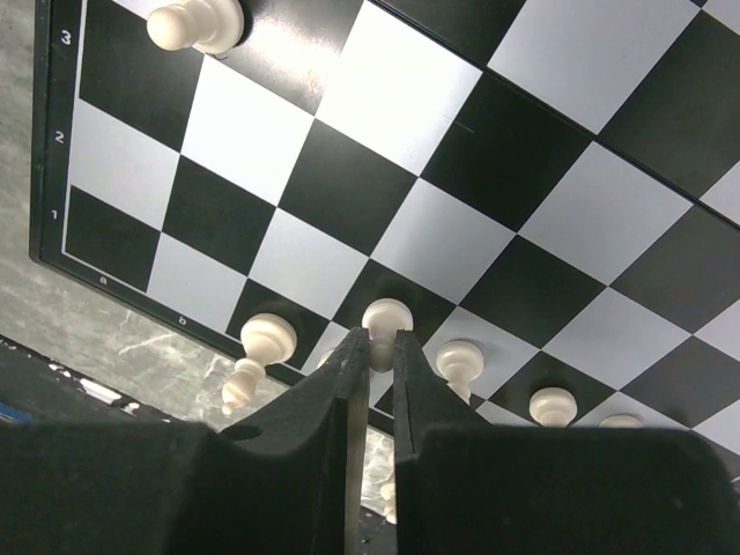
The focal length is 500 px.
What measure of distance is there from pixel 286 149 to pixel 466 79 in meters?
0.053

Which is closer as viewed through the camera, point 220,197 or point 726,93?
point 726,93

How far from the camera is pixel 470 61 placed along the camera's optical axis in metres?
0.116

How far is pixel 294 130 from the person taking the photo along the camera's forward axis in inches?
5.37

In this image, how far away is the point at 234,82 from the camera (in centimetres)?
13.3

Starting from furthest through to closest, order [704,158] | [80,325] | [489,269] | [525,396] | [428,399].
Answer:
[80,325] > [525,396] > [489,269] > [704,158] > [428,399]

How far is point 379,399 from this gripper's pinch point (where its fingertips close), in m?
0.052

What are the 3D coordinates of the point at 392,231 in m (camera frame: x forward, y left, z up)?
(0.147, -0.007, 0.013)

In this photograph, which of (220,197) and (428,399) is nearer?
(428,399)

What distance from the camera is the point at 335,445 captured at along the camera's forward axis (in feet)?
0.237

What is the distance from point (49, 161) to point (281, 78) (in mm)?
87

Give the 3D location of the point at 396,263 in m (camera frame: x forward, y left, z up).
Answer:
(0.154, -0.008, 0.004)

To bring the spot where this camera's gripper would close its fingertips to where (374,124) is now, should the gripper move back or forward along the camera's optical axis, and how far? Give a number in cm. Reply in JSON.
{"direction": "back", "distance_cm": 1.9}

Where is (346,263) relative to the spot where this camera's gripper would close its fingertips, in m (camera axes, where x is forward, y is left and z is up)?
(0.009, 0.011, 0.023)

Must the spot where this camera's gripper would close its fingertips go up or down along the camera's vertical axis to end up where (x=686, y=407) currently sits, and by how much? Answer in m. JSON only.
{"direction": "down", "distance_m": 0.026}

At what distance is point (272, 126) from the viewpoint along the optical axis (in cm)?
13.7

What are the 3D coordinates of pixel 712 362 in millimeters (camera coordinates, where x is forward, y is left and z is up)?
(148, -106, -26)

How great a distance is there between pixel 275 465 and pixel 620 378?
0.486 feet

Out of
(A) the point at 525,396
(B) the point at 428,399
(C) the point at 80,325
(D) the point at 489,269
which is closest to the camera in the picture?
(B) the point at 428,399

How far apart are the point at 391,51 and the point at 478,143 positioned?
0.101 ft

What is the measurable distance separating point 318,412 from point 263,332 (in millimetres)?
95

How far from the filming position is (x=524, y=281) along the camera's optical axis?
0.147 meters

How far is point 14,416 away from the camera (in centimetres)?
29.5

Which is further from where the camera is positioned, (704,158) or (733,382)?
(733,382)

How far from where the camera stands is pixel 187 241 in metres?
0.168

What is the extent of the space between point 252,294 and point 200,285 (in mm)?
19

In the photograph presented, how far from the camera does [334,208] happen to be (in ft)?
0.485
